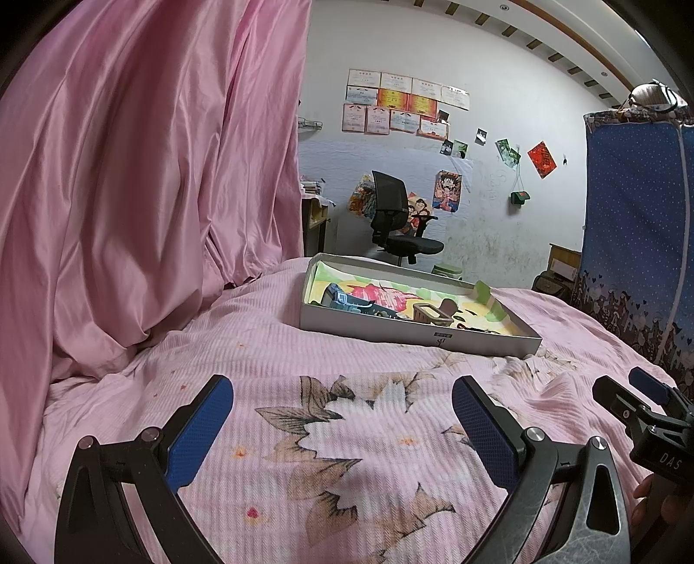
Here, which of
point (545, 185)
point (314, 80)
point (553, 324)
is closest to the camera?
point (553, 324)

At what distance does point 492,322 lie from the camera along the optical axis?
426 millimetres

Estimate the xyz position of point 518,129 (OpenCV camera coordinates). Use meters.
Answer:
(1.774, -1.744, 1.838)

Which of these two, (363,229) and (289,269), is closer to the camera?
(289,269)

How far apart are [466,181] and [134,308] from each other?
2.539 meters

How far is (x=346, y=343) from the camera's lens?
0.270 m

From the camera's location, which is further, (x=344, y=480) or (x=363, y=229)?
(x=363, y=229)

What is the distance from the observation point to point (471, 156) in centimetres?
199.6

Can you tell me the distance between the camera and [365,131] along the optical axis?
1.982m

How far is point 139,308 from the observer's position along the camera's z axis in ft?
1.111

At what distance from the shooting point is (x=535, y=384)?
9.92 inches

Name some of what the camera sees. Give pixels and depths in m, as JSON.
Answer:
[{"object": "pink curtain", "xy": [152, 173], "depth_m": 0.307}, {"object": "grey tray", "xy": [416, 336], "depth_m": 0.295}, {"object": "pink floral bedspread", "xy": [347, 455], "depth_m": 0.132}]

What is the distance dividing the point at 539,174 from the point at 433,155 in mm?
1237

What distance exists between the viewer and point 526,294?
2.246 ft

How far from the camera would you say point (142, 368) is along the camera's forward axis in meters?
0.332

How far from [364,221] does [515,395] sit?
2.184 m

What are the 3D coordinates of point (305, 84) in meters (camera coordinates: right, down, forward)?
(-0.349, -1.991, 1.822)

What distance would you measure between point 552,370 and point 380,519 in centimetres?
32.6
